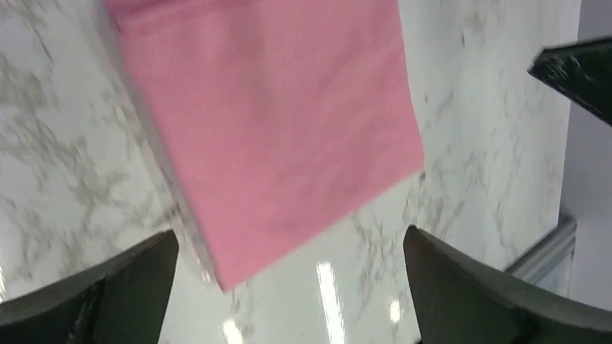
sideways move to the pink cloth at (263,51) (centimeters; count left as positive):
1.9
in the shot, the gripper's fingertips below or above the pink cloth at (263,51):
below
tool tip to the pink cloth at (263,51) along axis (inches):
6.9
